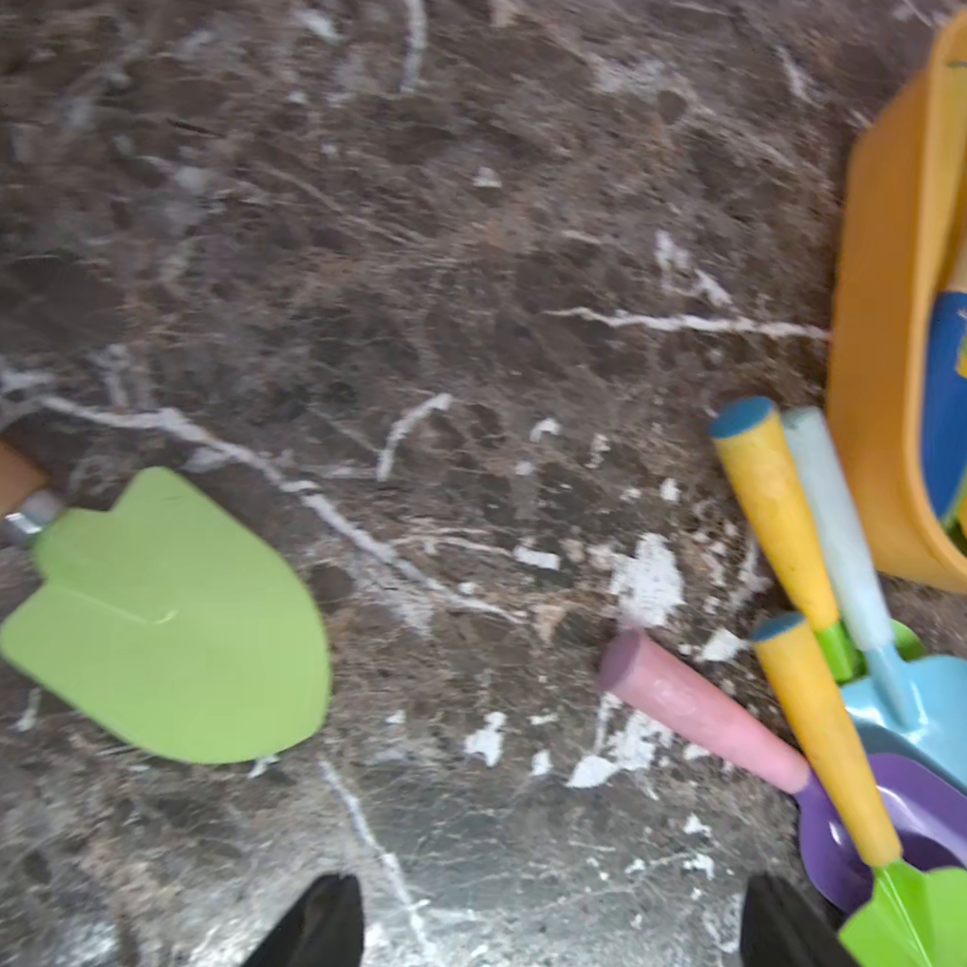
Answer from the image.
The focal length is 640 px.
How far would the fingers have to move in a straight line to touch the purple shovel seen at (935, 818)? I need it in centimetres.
about 26 centimetres
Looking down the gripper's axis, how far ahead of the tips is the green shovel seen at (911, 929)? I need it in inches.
about 4 inches
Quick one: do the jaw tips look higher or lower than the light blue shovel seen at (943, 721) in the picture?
lower
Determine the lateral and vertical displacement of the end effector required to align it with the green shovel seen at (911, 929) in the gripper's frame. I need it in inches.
6 inches right / 7 inches down
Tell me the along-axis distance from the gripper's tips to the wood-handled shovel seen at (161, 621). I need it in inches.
about 5 inches
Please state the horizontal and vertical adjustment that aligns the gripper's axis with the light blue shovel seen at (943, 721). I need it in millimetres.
174 millimetres right / 105 millimetres down
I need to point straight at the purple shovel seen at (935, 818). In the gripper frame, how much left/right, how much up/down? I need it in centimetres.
17 centimetres right / 14 centimetres down
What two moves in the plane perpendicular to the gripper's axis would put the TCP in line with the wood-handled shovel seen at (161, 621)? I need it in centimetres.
13 centimetres left / 3 centimetres down
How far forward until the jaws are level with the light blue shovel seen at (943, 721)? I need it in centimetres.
about 16 centimetres
